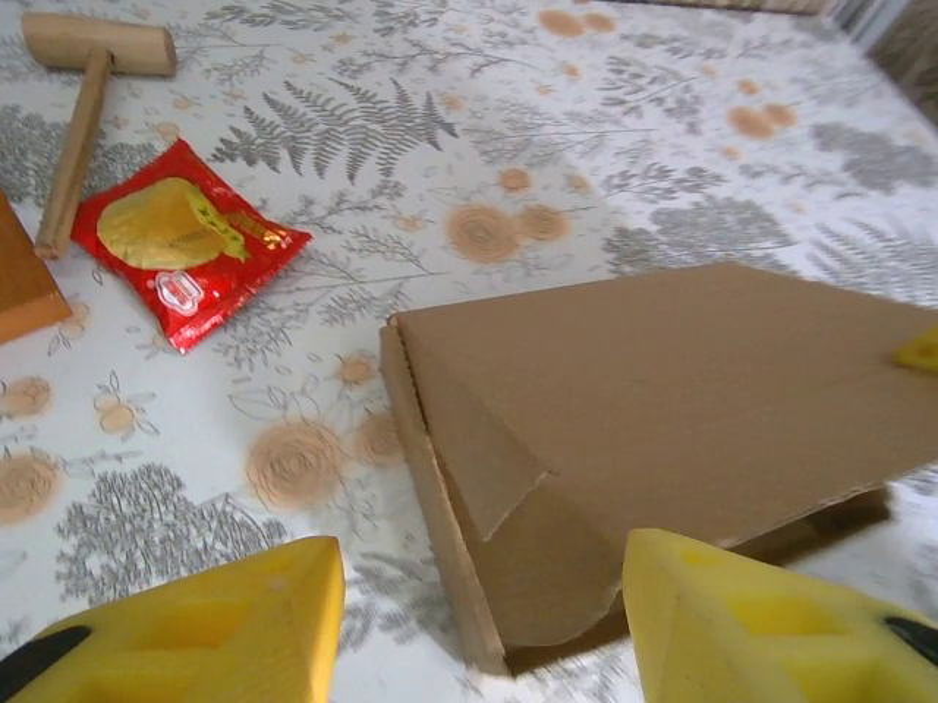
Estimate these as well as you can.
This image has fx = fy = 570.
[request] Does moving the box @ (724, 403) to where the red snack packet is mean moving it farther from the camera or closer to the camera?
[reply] farther
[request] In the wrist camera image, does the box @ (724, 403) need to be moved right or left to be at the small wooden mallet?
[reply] left
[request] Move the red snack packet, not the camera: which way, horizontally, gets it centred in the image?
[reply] right
